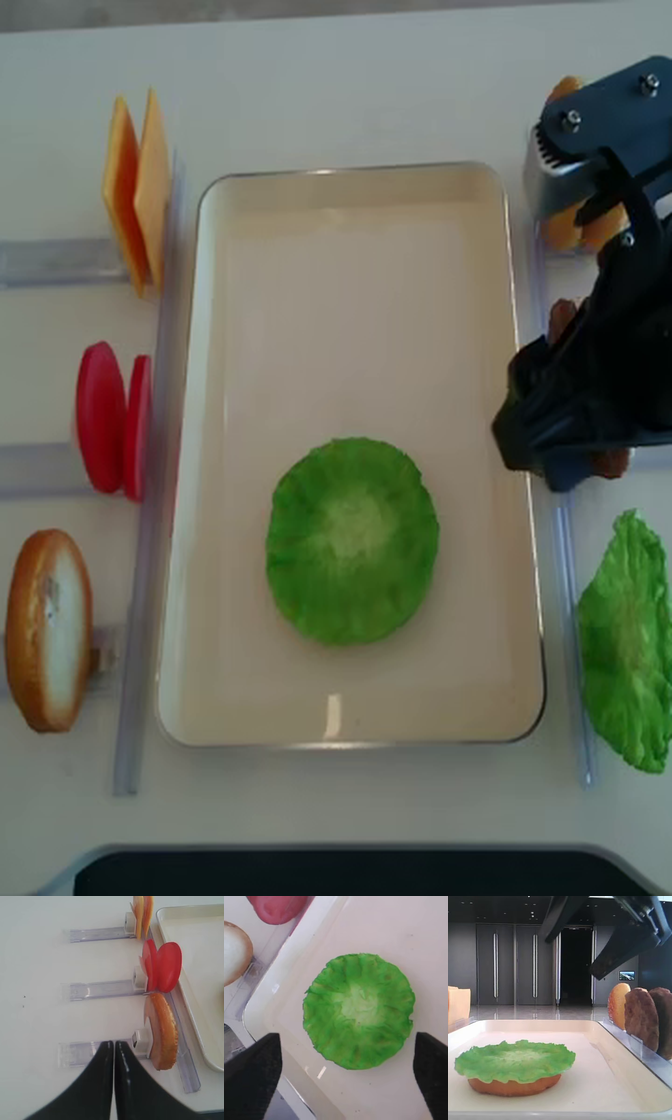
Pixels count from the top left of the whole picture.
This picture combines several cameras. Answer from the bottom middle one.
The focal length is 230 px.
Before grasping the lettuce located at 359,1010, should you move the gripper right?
Yes.
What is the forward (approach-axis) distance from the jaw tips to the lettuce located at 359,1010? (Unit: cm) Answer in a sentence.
Moving straight along its axis, the tool tip reaches the level of the lettuce located at 359,1010 after 10.9 cm.
